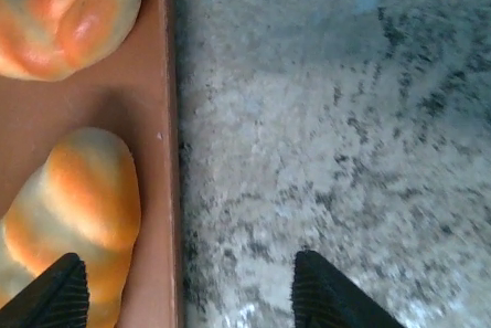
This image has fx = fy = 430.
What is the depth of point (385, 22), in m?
0.126
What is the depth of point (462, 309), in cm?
12.0
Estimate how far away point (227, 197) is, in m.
0.151
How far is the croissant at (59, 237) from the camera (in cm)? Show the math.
Real span: about 5.2 cm
Edge pixels: (12, 204), (125, 284)
Span in pixels = sqrt((125 - 12)^2 + (284 - 204)^2) = 138 px
Depth = focal length * real span / span in pixels = 430 * 5.2 / 138 = 16.2 cm
